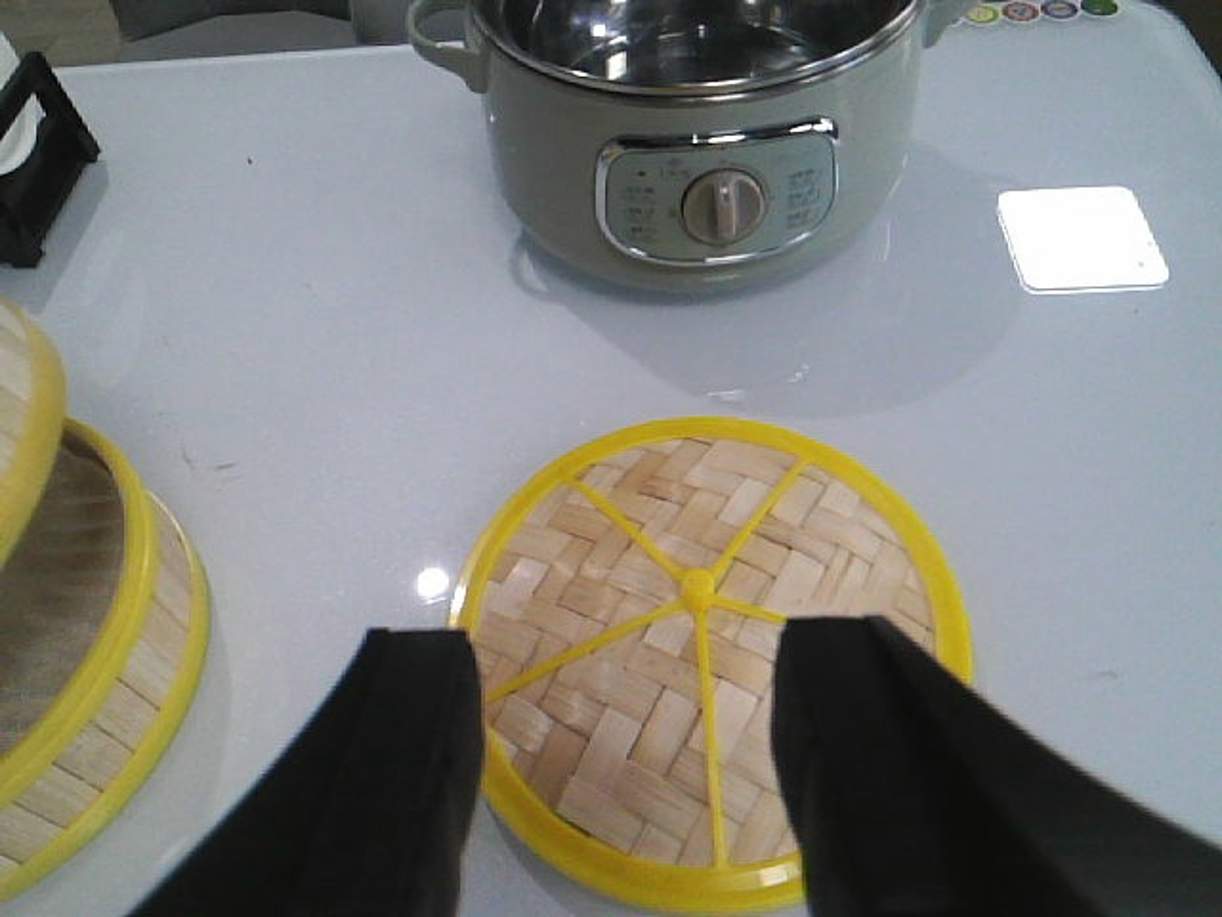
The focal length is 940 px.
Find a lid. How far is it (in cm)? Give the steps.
Position in the image: (631, 591)
Edges: (539, 851), (841, 452)
Size in the image = sqrt((841 - 539)^2 + (851 - 452)^2) = 500 px
Real size ≈ 22.2 cm
Depth = focal length * real size / size in the image = 940 * 22.2 / 500 = 41.7 cm
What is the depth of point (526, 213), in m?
0.534
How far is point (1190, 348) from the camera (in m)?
0.499
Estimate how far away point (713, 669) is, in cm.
37.3
